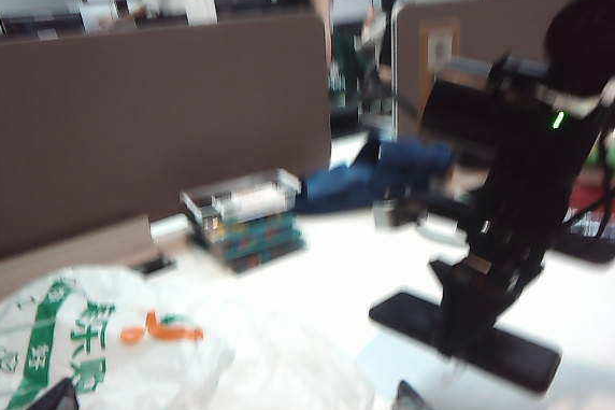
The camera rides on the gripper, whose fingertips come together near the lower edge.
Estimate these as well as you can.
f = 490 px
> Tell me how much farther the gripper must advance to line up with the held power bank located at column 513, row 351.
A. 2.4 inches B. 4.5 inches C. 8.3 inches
C
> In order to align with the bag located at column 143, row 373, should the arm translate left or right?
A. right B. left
B
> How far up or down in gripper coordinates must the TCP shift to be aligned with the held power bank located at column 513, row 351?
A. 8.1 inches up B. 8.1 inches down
B
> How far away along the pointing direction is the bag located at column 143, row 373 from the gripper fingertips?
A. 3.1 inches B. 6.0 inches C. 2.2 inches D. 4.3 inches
B
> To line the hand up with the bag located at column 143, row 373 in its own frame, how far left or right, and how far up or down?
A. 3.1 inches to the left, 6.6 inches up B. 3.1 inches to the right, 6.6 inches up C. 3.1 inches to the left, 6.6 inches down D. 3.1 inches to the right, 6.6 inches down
C
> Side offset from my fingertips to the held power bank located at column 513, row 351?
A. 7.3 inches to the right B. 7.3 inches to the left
A
